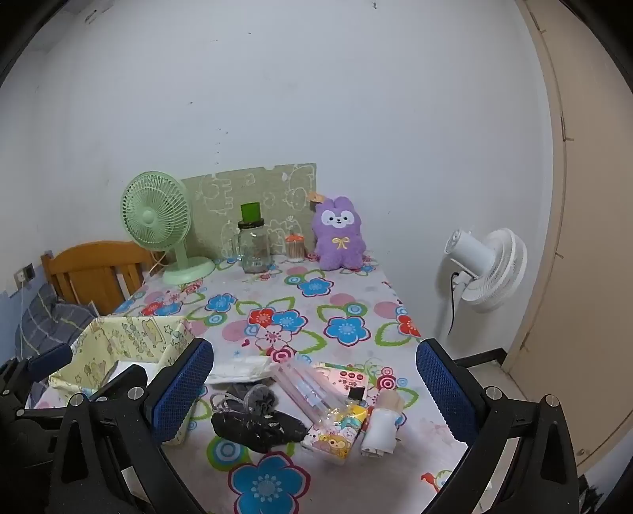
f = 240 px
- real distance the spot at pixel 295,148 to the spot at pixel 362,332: 55.0 cm
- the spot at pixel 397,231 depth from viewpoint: 76.6 cm
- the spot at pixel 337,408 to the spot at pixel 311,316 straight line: 23.8 cm
